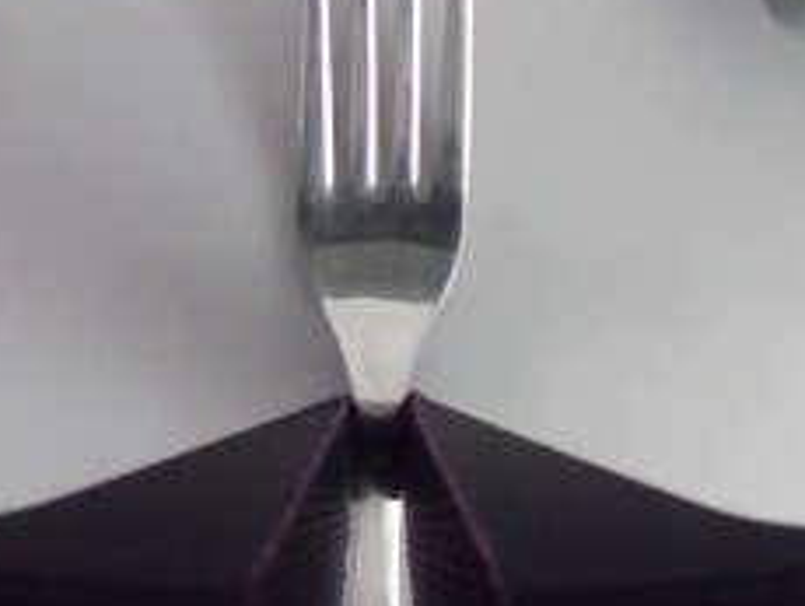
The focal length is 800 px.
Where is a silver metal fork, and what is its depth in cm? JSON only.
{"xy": [386, 159], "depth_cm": 11.0}
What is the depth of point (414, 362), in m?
0.117
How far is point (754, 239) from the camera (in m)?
0.114
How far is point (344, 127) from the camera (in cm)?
11.0
